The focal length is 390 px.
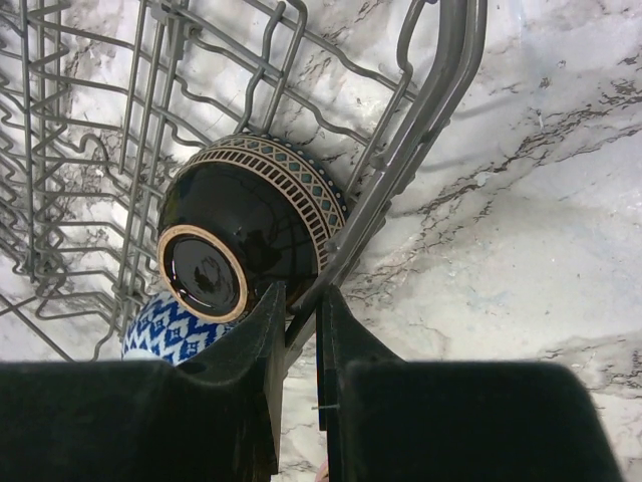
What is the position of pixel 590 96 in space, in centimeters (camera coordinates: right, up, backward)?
(10.4, 5.8, -15.2)

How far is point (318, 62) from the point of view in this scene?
0.195 metres

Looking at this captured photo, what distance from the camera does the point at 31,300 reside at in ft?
1.487

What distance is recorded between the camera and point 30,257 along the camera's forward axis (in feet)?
1.264

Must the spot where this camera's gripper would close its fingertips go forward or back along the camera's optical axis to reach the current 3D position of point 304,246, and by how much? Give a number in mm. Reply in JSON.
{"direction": "forward", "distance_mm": 34}

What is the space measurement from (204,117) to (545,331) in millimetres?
225

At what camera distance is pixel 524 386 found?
3.2 centimetres

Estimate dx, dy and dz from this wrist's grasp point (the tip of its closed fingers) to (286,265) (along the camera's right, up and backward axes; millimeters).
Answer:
(-11, 10, -31)

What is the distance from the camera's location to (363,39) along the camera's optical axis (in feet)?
0.596

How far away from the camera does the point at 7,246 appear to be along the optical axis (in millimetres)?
425

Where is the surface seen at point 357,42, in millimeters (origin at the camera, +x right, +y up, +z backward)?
(16, 94, -183)

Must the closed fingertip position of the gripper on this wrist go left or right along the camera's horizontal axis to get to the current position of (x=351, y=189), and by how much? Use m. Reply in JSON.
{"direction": "right", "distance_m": 0.021}

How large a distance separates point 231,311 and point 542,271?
148mm

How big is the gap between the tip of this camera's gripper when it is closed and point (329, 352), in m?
0.064

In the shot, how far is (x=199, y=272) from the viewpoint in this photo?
0.603 feet

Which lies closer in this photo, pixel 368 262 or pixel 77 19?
pixel 368 262

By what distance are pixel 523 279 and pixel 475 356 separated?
0.180 ft

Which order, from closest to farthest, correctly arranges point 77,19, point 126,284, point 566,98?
point 566,98
point 77,19
point 126,284

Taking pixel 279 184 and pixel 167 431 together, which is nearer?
pixel 167 431

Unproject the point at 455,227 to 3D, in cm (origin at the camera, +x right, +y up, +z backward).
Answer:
(6.6, 0.8, -19.6)

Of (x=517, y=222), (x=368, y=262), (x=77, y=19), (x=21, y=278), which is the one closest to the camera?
(x=517, y=222)

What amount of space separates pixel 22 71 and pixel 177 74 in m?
0.147

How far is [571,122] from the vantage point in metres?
0.158

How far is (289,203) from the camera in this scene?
0.591ft

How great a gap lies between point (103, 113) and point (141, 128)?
4.4cm

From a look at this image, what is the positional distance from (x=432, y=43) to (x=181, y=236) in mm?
140
